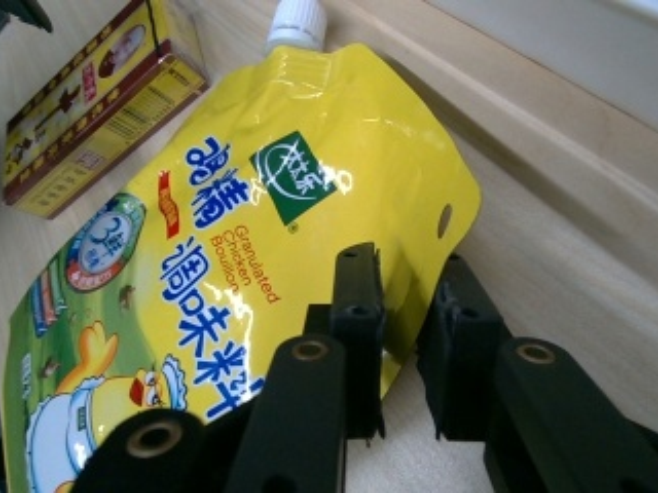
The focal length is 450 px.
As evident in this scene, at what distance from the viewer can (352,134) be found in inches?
5.33

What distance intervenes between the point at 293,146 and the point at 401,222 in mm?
64

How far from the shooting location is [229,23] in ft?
0.709

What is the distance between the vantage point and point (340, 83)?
14.8 centimetres

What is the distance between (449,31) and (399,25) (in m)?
0.020

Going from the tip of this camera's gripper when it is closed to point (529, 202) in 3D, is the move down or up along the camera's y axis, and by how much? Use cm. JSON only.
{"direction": "up", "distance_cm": 1.8}

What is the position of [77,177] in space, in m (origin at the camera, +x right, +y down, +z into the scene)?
(-0.125, -0.034, 0.228)

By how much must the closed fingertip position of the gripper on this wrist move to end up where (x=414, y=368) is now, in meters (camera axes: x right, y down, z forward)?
(0.009, 0.027, 0.009)

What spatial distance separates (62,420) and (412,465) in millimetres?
119

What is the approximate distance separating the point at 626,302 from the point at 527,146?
0.159ft

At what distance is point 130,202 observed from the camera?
183 mm

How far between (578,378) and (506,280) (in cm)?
5.5

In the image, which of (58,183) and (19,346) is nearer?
(19,346)

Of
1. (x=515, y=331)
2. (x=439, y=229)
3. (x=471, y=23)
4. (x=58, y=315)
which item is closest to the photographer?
(x=439, y=229)

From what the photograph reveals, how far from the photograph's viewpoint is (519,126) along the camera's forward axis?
124 millimetres

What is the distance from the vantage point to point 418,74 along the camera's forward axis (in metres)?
0.148

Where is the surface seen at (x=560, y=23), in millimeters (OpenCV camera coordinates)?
(49, -47, 91)

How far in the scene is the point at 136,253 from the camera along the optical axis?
0.545 ft

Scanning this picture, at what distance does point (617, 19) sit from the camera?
2.89 inches

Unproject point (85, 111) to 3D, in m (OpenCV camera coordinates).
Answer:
(-0.113, -0.063, 0.213)

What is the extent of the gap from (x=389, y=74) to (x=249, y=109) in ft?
0.200

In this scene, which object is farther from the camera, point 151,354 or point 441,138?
point 151,354

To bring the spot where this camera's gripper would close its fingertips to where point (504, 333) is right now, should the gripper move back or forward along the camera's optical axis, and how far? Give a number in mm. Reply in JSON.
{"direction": "back", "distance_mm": 39}

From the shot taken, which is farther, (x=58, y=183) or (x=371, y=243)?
(x=58, y=183)

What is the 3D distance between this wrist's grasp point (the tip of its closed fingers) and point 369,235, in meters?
0.015

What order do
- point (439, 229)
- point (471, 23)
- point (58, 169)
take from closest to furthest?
point (439, 229), point (471, 23), point (58, 169)

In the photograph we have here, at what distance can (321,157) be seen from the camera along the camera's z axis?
13.9 cm
